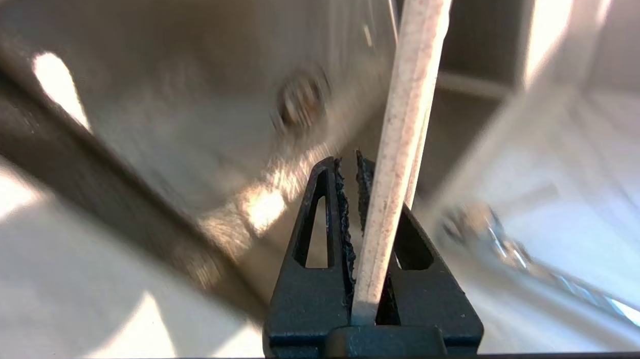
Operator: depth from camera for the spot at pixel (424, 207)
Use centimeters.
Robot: Its depth is about 46.2 centimeters.
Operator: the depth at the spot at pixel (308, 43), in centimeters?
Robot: 46.6 centimeters.
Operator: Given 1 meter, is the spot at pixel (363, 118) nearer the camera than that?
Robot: Yes
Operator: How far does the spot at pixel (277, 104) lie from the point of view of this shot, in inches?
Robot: Estimated at 18.4 inches.
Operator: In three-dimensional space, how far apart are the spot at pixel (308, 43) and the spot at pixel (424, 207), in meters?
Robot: About 0.283 meters.
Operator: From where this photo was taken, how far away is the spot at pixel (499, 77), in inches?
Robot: Approximately 20.8 inches.
